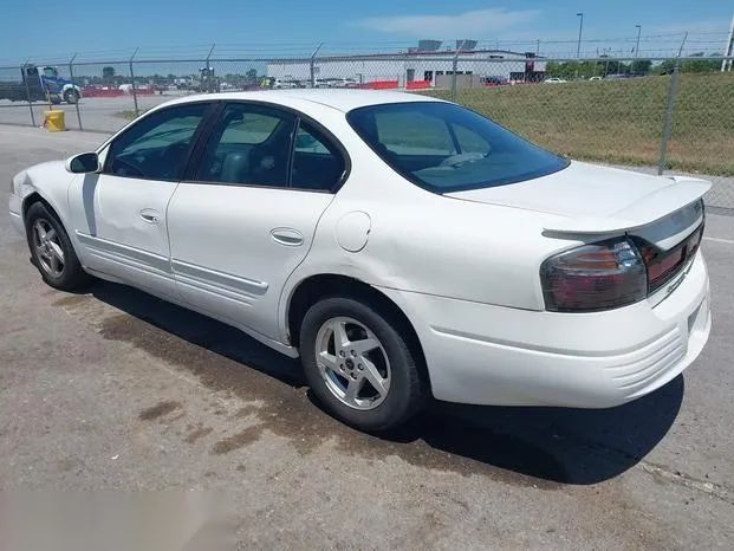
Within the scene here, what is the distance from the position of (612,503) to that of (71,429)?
2.54 meters

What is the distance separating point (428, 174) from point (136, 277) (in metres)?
2.19

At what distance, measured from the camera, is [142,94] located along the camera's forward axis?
103 feet

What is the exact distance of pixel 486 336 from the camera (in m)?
2.57

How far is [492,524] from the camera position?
99.2 inches

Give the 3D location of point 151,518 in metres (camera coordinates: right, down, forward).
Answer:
(-0.86, 0.97, 2.58)

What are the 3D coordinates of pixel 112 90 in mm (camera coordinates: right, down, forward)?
(-16045, -11680, 40638)

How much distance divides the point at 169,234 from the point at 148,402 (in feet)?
3.22

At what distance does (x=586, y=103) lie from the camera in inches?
809

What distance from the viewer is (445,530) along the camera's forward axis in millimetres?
2489

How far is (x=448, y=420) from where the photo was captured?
328 cm

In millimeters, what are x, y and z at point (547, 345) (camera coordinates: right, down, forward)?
(691, 269, 2455)

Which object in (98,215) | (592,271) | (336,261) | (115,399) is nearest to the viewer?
(592,271)

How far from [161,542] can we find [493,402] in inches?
56.7

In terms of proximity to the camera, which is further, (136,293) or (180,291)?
(136,293)

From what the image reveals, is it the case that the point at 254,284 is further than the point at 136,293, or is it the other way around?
the point at 136,293

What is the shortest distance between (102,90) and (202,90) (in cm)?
2711

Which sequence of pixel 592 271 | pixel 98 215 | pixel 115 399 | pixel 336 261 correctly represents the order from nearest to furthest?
pixel 592 271
pixel 336 261
pixel 115 399
pixel 98 215

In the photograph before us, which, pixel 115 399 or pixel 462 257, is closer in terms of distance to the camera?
pixel 462 257

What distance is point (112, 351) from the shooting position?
4.08 m

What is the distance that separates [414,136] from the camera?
11.8 ft

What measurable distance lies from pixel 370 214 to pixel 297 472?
1.19 metres

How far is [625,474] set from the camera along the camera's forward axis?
2.83 m
